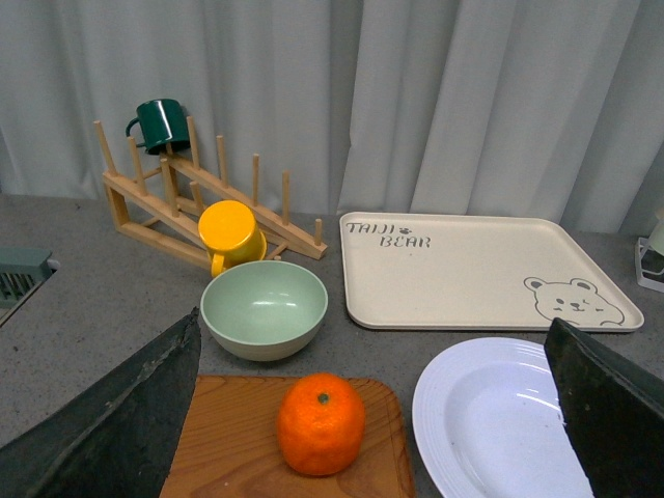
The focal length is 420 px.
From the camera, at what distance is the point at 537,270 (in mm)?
625

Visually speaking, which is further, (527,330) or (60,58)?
(60,58)

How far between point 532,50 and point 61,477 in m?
0.691

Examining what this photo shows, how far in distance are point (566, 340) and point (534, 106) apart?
635 millimetres

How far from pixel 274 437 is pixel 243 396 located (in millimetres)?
52

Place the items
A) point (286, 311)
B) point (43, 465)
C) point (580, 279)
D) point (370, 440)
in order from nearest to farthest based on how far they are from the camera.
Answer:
point (43, 465) < point (370, 440) < point (286, 311) < point (580, 279)

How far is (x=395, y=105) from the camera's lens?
0.623m

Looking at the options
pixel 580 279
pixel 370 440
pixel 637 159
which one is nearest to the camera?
pixel 370 440

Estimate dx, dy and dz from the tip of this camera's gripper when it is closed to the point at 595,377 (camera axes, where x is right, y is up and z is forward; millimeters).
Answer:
(42, -6, -21)

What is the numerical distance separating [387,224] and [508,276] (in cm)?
21.1

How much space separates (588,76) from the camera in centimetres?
59.4

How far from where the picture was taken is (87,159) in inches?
27.99

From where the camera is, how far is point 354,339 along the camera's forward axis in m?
0.483

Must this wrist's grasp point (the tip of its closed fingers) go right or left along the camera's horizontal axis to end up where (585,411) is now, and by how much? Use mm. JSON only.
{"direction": "right", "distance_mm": 42}

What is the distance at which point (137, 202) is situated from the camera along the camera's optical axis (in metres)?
0.581

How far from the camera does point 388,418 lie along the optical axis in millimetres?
387

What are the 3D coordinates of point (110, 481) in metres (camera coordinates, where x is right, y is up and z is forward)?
(-0.036, -0.037, 0.066)

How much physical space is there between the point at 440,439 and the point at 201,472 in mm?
200

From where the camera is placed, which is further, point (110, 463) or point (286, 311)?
point (286, 311)

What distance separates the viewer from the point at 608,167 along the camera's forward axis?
68.7cm

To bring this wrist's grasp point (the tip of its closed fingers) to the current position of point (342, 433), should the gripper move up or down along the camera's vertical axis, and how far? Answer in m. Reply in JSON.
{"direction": "down", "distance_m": 0.113}

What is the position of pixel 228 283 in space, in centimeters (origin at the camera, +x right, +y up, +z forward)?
(-11.8, -3.3, 47.5)

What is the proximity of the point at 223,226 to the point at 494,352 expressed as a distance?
330mm

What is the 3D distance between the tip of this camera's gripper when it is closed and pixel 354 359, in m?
0.370

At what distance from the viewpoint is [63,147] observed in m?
0.681

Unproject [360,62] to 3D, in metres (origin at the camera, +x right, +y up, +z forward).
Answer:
(0.041, 0.271, 0.581)

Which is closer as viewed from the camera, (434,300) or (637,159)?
(434,300)
